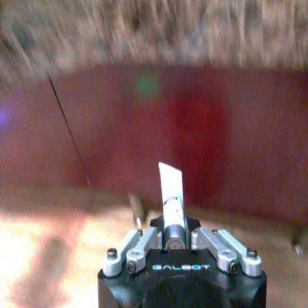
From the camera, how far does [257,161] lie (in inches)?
18.27

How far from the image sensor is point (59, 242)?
864mm

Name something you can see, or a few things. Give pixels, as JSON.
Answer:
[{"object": "white tube", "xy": [170, 193]}]

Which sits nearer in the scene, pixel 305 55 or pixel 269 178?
pixel 305 55

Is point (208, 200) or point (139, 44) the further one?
point (208, 200)

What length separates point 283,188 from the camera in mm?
493

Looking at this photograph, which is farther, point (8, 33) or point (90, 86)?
point (90, 86)

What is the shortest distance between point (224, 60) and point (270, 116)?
0.452 feet

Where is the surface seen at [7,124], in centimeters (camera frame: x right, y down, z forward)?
(-41.9, -6.3, 61.9)

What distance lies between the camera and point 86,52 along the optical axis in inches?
14.47

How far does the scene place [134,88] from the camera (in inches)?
16.89

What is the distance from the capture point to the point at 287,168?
45.3 cm

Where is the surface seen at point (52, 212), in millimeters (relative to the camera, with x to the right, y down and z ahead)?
(-446, 194, 941)

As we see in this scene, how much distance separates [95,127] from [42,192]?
2.091 ft

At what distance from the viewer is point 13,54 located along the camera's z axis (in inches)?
13.72

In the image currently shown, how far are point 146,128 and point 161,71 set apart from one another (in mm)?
123

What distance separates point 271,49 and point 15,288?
38.01 inches

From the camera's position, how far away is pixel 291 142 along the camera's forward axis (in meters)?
0.411
